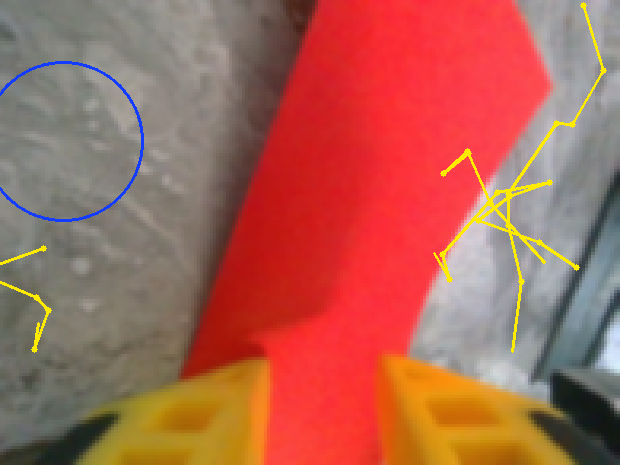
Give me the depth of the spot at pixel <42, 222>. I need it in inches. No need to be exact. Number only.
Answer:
2
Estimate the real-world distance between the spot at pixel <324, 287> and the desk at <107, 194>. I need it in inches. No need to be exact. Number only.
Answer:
2
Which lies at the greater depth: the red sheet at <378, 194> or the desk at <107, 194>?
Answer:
red sheet
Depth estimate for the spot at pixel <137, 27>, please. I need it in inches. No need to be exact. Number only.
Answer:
2
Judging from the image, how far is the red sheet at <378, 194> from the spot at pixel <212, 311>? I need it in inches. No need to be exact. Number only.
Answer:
2
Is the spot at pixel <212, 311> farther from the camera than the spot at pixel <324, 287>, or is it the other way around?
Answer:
spot at pixel <324, 287>
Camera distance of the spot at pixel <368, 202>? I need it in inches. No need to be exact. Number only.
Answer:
4
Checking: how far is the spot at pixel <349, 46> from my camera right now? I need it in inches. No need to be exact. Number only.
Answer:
3
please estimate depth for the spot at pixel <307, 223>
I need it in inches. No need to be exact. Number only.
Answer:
3
